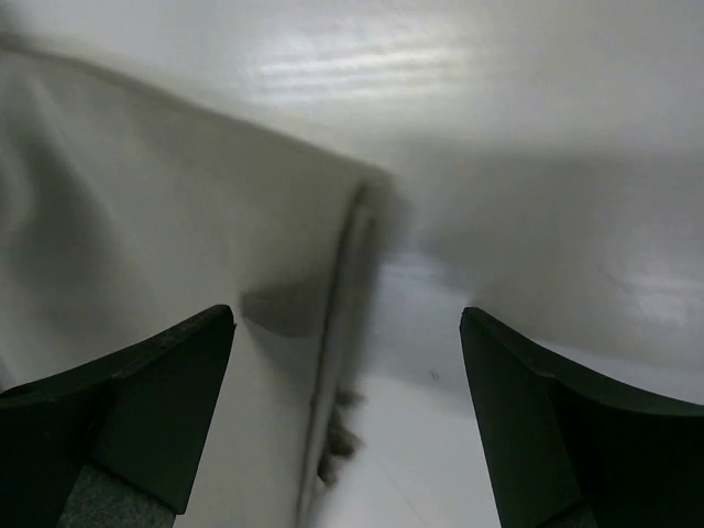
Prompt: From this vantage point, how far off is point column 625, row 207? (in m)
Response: 0.114

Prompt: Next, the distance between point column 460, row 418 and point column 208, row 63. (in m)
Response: 0.155

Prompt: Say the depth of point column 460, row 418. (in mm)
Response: 164

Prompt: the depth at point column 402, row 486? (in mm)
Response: 193

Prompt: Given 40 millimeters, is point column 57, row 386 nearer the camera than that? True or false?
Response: false

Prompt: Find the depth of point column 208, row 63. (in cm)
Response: 14.1

